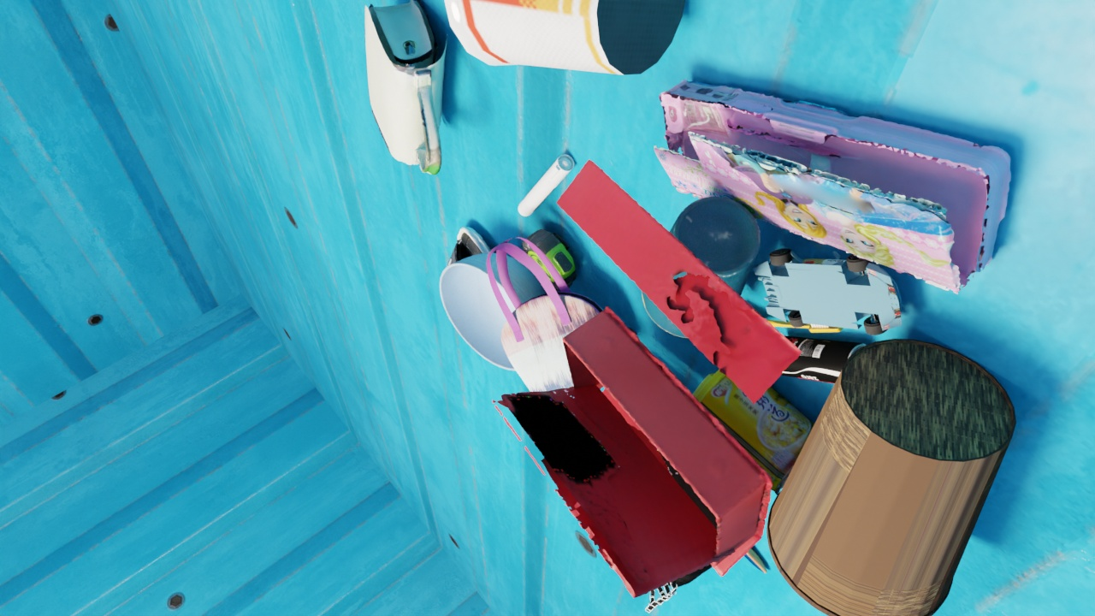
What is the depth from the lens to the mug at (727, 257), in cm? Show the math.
Edges: (733, 199), (673, 335)
Actual size across the view ≈ 10.9 cm
Size in pixels = sqrt((733 - 673)^2 + (335 - 199)^2) = 149 px
Focal length ≈ 780 px
Depth = focal length * actual size / size in pixels = 780 * 10.9 / 149 = 57.1 cm
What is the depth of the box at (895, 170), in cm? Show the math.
Edges: (655, 148), (996, 233)
Actual size across the view ≈ 22.1 cm
Size in pixels = sqrt((996 - 655)^2 + (233 - 148)^2) = 351 px
Depth = focal length * actual size / size in pixels = 780 * 22.1 / 351 = 49.1 cm
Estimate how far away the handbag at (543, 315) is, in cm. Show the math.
Edges: (523, 237), (555, 390)
Actual size across the view ≈ 16.3 cm
Size in pixels = sqrt((555 - 523)^2 + (390 - 237)^2) = 156 px
Depth = focal length * actual size / size in pixels = 780 * 16.3 / 156 = 81.5 cm
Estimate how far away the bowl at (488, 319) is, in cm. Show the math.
Edges: (517, 261), (477, 354)
Actual size across the view ≈ 12.1 cm
Size in pixels = sqrt((517 - 477)^2 + (354 - 261)^2) = 101 px
Depth = focal length * actual size / size in pixels = 780 * 12.1 / 101 = 93.4 cm
